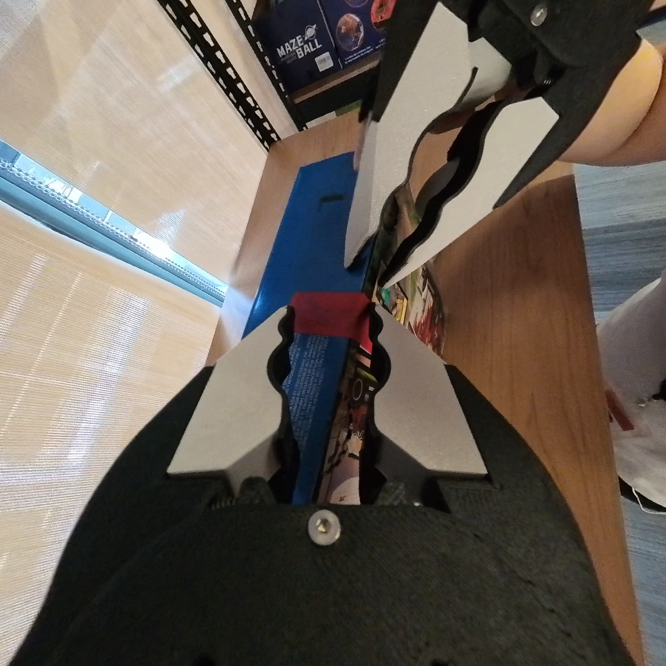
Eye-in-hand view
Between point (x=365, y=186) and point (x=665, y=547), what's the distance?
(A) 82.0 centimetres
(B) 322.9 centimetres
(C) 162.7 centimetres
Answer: C
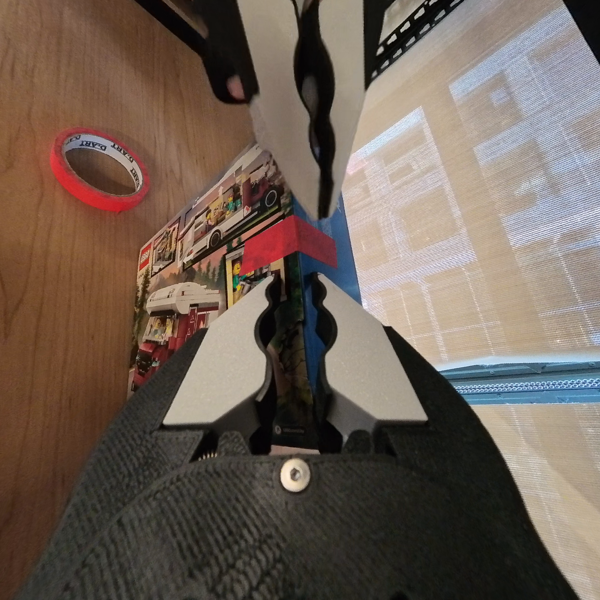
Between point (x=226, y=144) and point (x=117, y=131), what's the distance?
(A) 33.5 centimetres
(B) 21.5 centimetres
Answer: B
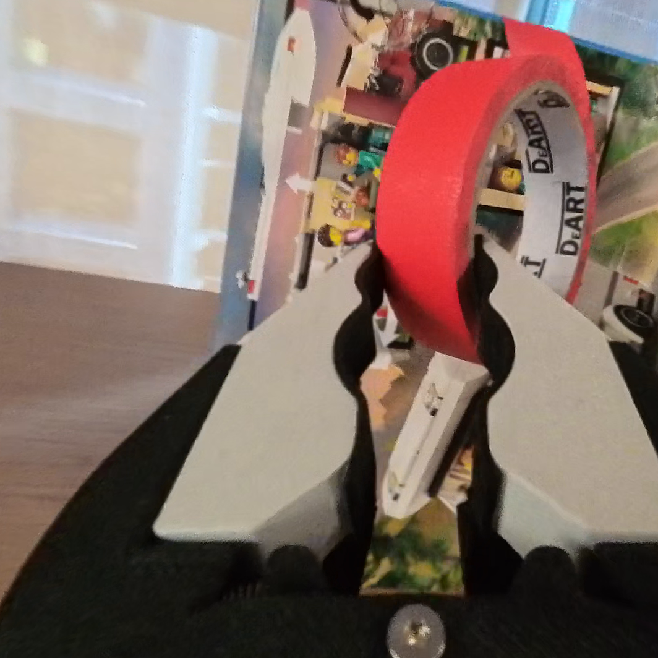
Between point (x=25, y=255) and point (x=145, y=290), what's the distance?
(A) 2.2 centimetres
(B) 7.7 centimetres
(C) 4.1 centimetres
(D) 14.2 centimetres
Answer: D
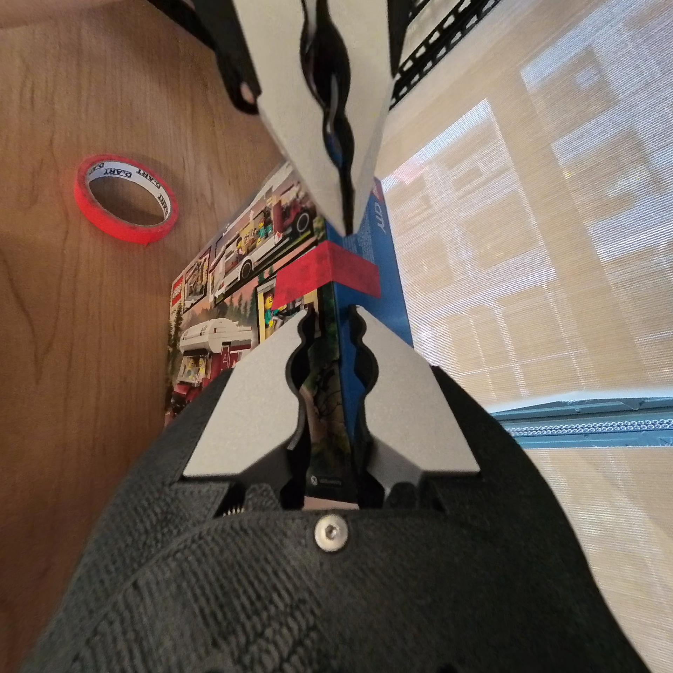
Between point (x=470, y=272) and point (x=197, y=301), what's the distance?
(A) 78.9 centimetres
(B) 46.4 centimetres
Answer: B
